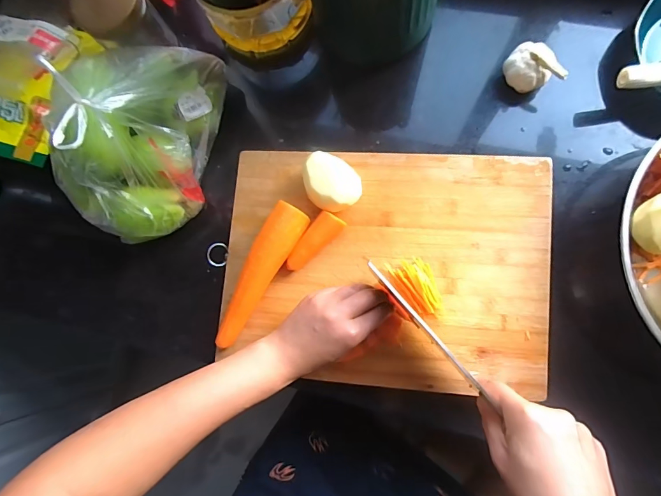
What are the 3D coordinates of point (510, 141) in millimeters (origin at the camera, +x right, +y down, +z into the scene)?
(222, -131, 463)

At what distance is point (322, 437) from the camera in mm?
529

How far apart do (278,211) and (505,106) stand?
31.5 centimetres

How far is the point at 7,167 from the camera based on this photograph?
55.1cm

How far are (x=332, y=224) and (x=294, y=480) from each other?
0.326m

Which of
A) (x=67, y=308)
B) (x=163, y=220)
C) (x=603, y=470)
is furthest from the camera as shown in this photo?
(x=67, y=308)

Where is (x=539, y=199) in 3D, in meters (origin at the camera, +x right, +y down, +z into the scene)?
(0.238, -0.056, 0.428)

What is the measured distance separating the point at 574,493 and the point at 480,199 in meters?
0.288

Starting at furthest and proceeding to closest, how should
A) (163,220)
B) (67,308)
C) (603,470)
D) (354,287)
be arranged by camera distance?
(67,308)
(163,220)
(354,287)
(603,470)

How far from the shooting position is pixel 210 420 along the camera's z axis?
0.326m

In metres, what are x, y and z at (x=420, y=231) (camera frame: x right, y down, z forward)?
(0.105, -0.020, 0.440)

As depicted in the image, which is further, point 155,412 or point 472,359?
point 472,359

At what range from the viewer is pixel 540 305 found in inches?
16.20

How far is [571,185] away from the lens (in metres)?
0.453

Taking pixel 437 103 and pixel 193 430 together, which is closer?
pixel 193 430

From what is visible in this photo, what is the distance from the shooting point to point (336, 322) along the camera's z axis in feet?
1.174

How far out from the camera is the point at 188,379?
335 mm

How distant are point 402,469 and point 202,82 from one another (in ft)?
1.885

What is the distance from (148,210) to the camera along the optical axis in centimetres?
43.7

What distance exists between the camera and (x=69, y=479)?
260mm

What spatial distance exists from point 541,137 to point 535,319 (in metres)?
0.220

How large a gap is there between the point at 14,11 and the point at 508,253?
0.729 metres

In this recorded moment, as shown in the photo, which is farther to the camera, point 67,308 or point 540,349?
point 67,308
